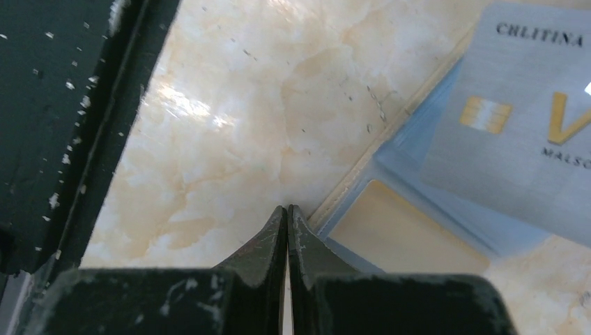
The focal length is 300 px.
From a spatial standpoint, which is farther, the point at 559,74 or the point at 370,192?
the point at 370,192

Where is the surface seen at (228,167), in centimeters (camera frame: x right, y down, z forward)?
(-3.1, -0.1, 14.2)

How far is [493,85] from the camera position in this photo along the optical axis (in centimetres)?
8.0

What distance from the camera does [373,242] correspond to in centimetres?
15.5

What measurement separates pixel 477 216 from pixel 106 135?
183mm

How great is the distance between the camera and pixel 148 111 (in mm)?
131

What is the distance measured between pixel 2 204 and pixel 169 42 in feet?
0.38

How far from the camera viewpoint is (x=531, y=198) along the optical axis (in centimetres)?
8.2

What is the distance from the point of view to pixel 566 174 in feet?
0.25

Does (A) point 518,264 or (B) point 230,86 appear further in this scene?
(A) point 518,264

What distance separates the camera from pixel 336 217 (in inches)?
5.92

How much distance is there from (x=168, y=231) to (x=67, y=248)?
5.8cm

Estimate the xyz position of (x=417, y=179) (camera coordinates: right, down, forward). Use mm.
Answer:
(58, 4, 143)

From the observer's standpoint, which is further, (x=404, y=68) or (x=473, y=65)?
(x=404, y=68)

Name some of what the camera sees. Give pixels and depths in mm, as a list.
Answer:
- grey card (516, 112): 79 mm

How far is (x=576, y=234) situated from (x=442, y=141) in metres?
0.04

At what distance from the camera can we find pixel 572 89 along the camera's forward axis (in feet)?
0.24

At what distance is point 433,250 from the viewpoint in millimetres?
158
